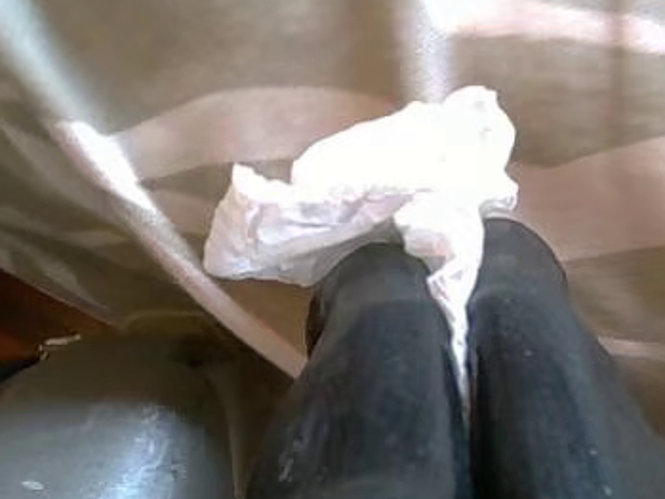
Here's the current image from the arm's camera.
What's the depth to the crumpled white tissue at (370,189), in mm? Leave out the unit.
102
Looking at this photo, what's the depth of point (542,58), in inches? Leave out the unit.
5.1
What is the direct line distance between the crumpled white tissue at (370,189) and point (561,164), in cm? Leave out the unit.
4.7
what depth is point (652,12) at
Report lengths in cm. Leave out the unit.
12.6
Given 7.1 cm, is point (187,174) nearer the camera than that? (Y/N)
N
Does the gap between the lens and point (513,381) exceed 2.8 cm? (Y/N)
Y
